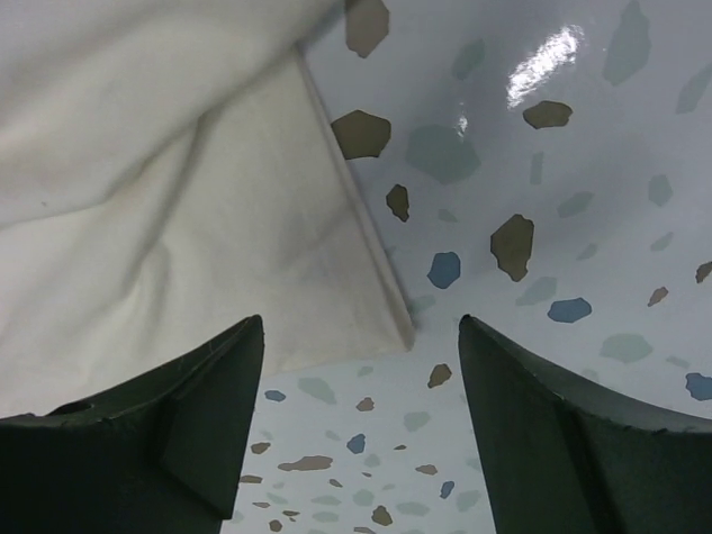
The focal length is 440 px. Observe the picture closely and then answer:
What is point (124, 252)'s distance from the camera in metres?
0.17

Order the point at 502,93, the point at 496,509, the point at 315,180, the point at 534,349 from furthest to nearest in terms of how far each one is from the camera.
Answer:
the point at 534,349
the point at 315,180
the point at 502,93
the point at 496,509

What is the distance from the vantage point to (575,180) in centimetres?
14.2

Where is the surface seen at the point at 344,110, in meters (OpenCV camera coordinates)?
(-0.003, -0.049, 0.139)

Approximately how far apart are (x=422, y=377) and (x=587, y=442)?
5.16 inches

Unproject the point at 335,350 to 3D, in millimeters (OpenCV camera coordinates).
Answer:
(-9, 36, 190)

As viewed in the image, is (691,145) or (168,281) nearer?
(691,145)

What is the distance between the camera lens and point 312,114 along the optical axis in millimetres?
140

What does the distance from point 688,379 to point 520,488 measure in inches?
5.31

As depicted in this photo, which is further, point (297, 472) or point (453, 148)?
point (297, 472)

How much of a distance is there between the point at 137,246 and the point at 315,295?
7.2cm

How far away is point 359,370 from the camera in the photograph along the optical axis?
194 mm

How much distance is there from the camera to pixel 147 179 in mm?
158

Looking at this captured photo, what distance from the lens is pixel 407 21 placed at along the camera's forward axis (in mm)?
124

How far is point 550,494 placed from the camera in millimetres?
76

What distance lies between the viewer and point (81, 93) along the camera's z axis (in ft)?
0.47

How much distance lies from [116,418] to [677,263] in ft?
0.57

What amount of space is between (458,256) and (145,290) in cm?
12.7

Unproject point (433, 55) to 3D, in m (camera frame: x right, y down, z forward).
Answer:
(0.022, -0.061, 0.128)

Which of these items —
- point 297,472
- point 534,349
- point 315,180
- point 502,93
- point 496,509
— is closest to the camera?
point 496,509

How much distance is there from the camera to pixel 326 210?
6.17 inches

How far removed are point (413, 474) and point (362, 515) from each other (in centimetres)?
5.0

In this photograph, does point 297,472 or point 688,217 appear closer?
point 688,217
